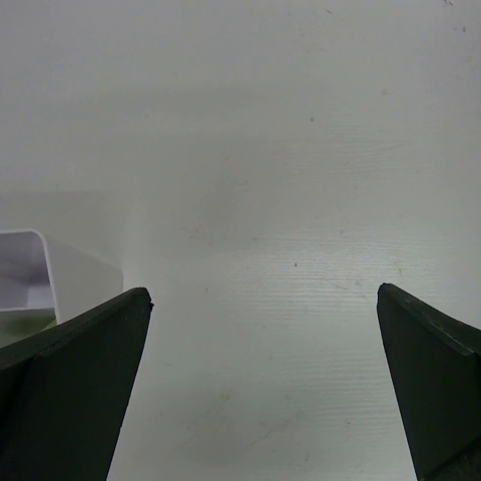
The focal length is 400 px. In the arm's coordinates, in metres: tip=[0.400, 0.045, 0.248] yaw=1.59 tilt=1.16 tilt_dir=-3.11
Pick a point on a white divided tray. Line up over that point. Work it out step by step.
White divided tray: pixel (21, 283)
Spot straight below the gripper: (277, 332)
Gap right in the picture ≈ -0.238 m
Gap up in the picture ≈ 0.046 m
Picture right, in the arm's axes = (cos(yaw), sin(yaw)) = (cos(1.59), sin(1.59)) = (-0.019, 1.000)
Picture up, in the arm's axes = (-sin(yaw), cos(yaw)) = (-1.000, -0.019)
Move = gap right × picture right + gap up × picture up = -0.238 × (-0.019, 1.000) + 0.046 × (-1.000, -0.019) = (-0.041, -0.239) m
Goal = tip + move = (0.400, 0.045) + (-0.041, -0.239) = (0.359, -0.194) m
Length of the move = √((-0.041)² + (-0.239)²) = 0.242 m
Lined up already (within 0.02 m)? 0.242 ≥ 0.02, so no
